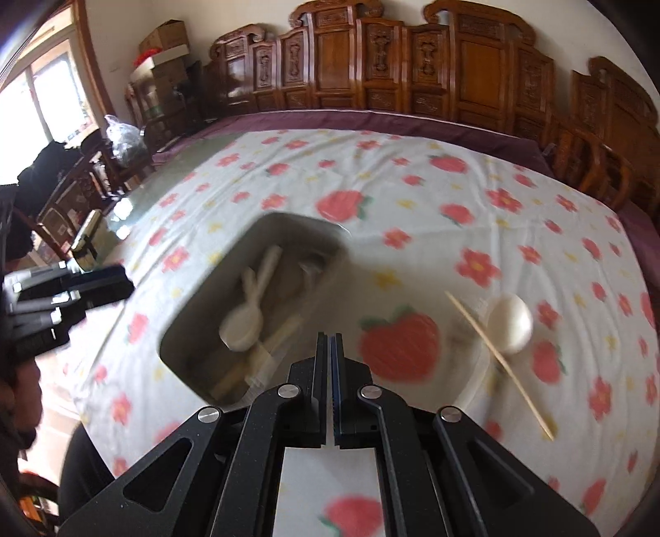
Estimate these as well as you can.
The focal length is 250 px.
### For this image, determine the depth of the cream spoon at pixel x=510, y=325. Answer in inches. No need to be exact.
Seen from the camera, the cream spoon at pixel x=510, y=325 lies at a depth of 8 inches.

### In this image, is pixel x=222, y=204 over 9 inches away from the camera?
yep

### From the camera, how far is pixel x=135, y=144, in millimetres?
The camera sees pixel x=135, y=144 at a depth of 1191 millimetres.

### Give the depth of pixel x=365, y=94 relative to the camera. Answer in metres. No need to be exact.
Pixel x=365, y=94 appears at a camera distance of 0.98 metres.

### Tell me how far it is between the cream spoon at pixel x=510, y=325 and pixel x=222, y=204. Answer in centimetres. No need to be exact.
The cream spoon at pixel x=510, y=325 and pixel x=222, y=204 sit about 48 centimetres from each other.

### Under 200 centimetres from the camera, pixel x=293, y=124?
yep

